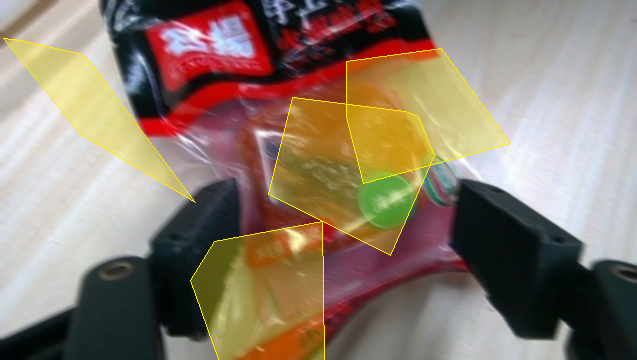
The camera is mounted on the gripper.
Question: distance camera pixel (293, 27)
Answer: 12.8 cm

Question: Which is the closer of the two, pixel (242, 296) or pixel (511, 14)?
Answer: Pixel (242, 296)

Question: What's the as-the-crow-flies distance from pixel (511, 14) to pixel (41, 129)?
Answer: 21.0 cm

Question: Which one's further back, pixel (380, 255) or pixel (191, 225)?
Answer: Pixel (380, 255)

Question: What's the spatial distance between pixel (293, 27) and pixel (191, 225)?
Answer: 9.4 cm

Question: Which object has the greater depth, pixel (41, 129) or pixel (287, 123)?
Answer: Pixel (41, 129)

